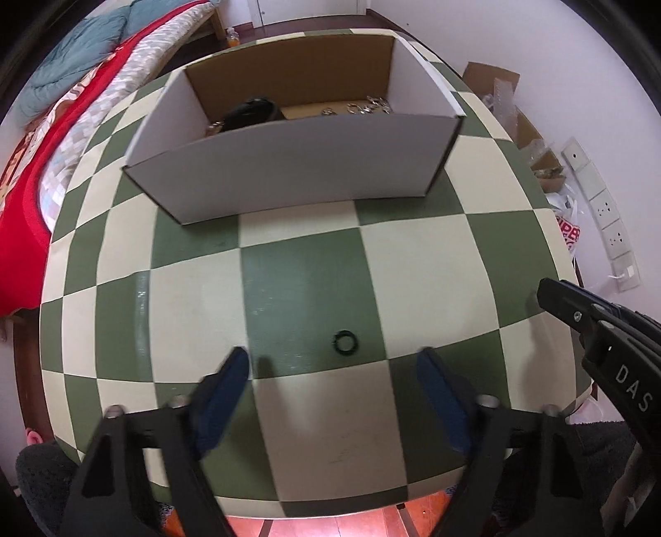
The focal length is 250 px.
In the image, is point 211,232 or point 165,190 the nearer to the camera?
point 165,190

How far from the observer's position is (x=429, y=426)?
0.119m

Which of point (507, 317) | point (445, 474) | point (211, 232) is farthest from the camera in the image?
point (211, 232)

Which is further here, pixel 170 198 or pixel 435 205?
pixel 435 205

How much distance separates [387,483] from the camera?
110 mm

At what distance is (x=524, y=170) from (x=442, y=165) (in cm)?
12.5

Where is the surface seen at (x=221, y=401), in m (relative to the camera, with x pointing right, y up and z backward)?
(-0.040, -0.044, -0.078)

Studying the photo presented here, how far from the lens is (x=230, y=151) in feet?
0.334

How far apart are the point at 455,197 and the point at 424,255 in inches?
2.18

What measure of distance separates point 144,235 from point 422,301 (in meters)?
0.207

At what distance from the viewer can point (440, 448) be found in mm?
114

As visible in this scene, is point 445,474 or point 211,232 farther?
point 211,232

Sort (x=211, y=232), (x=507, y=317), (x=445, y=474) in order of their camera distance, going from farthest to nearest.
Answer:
1. (x=211, y=232)
2. (x=507, y=317)
3. (x=445, y=474)

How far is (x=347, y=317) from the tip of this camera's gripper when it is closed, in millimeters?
18

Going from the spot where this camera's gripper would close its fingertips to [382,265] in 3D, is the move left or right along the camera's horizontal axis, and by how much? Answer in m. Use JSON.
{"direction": "right", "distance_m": 0.029}

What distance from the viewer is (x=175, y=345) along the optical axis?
0.136m

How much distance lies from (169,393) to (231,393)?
80 millimetres

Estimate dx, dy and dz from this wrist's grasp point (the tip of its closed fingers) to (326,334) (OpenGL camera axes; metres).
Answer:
(-0.003, 0.005, -0.006)

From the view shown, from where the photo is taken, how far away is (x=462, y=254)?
0.481 feet

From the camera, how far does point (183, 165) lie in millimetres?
102

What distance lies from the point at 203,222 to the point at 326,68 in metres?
0.158

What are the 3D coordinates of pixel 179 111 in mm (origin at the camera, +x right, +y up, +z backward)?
(-116, 128, -135)

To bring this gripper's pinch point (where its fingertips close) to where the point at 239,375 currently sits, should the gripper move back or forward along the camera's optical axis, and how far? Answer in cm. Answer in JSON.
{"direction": "back", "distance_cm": 3.1}

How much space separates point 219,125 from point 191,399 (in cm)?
22.3

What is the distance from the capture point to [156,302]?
144 millimetres

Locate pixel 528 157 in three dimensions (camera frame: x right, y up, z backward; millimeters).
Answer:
(581, 365, -517)

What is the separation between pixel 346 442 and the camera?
11.9cm
